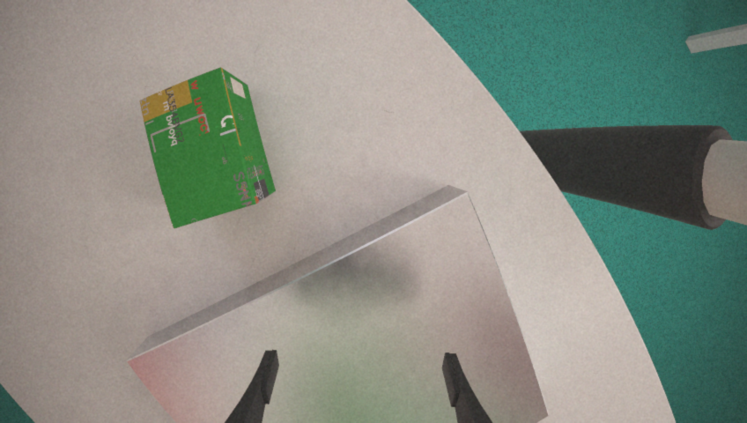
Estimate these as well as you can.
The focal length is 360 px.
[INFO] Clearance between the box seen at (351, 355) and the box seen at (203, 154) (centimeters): 4.1 cm
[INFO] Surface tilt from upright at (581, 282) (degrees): 90°
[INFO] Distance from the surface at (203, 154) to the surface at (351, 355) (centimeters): 12.3 cm
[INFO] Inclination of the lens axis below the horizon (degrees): 79°
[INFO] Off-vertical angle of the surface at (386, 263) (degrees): 90°
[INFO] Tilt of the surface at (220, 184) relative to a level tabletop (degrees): 0°
